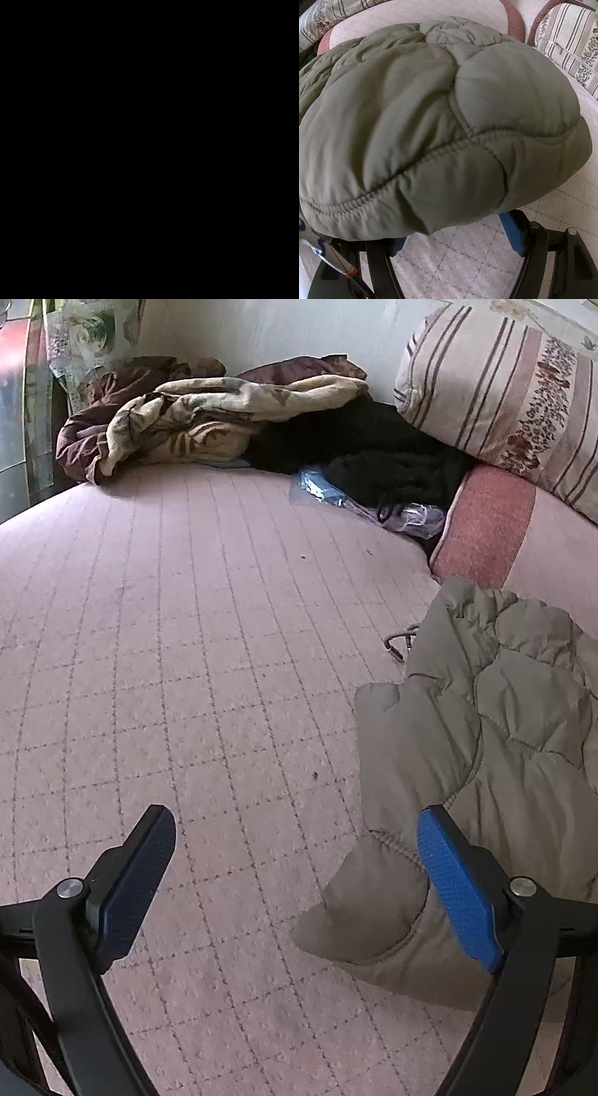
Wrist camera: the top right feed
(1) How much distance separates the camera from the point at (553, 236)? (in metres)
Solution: 0.057 m from the camera.
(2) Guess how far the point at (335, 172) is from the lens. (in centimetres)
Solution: Roughly 4.5 cm from the viewpoint.
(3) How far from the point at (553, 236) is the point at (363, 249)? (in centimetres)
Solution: Around 11.5 cm, point to point.
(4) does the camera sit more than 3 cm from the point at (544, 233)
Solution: Yes
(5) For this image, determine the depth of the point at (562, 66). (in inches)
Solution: It's roughly 12.4 in from the lens.
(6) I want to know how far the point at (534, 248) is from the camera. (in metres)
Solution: Roughly 0.048 m from the viewpoint.
